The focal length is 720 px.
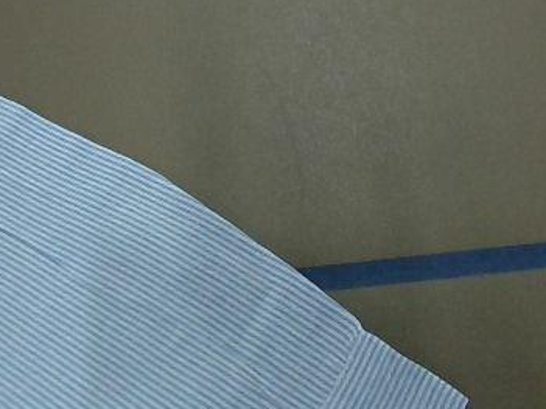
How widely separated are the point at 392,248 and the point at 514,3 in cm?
12.4

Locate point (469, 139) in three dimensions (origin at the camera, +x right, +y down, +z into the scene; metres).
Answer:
(0.080, -0.027, 0.290)

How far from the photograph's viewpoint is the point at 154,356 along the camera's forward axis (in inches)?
10.94

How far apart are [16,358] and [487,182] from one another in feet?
0.641

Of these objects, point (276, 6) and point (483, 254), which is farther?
point (276, 6)

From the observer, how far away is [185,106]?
31.1cm

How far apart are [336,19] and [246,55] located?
0.044m

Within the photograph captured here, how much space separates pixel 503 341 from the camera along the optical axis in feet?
0.861

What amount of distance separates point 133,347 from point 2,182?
0.094m

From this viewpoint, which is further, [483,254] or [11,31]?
[11,31]

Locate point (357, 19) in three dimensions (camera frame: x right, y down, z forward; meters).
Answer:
(0.037, -0.083, 0.316)

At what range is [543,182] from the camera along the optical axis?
28.1cm

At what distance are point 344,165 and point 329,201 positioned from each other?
0.055 feet

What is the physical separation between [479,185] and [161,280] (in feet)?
0.430

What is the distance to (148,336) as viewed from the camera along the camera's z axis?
281 millimetres

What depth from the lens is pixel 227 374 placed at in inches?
10.54

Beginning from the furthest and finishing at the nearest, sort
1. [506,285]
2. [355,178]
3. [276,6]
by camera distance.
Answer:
[276,6], [355,178], [506,285]

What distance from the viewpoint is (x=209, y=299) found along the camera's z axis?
0.280 meters

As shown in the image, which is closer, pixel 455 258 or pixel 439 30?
pixel 455 258

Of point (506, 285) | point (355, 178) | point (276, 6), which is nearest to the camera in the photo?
point (506, 285)

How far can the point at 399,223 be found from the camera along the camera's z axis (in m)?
0.282

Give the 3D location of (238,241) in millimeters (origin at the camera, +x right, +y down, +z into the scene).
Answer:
(-14, 15, 287)

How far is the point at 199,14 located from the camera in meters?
0.327
